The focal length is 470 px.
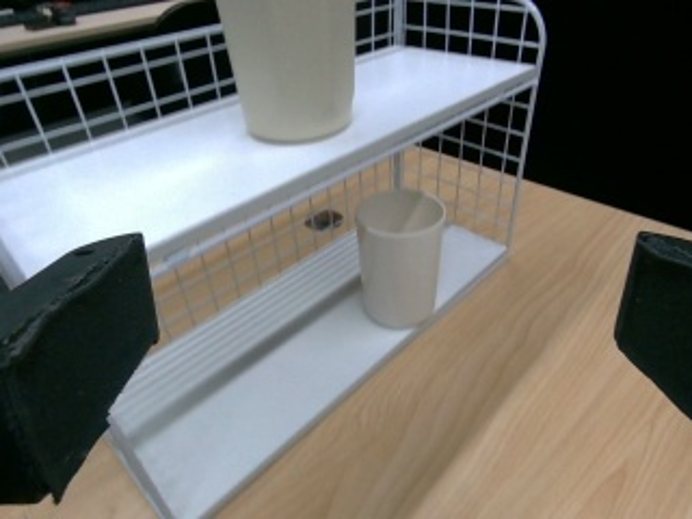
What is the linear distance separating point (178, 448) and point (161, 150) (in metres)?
0.205

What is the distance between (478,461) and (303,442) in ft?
0.413

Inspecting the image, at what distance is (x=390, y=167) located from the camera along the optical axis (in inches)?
27.62

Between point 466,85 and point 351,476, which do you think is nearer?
point 351,476

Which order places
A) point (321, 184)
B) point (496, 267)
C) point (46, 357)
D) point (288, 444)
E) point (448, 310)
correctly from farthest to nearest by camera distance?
point (496, 267) > point (448, 310) > point (288, 444) > point (321, 184) > point (46, 357)

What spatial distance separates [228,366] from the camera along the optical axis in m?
0.389

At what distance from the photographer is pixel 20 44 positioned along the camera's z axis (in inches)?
52.37

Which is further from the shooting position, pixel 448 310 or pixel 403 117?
pixel 448 310

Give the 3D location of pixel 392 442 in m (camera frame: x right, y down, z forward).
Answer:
(0.034, 0.134, 0.342)

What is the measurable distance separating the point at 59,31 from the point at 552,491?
5.722ft

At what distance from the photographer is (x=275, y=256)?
0.521 metres

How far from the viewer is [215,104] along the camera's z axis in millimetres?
352

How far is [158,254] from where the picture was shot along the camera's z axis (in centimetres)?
21.4

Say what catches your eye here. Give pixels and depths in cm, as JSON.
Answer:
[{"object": "small cream cup", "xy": [396, 258], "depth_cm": 36.0}]

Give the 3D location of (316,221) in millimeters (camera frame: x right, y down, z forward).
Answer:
(-36, -47, 587)

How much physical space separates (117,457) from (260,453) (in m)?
0.110

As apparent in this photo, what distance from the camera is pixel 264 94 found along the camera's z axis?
10.38 inches

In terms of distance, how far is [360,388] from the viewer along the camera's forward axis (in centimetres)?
38.3
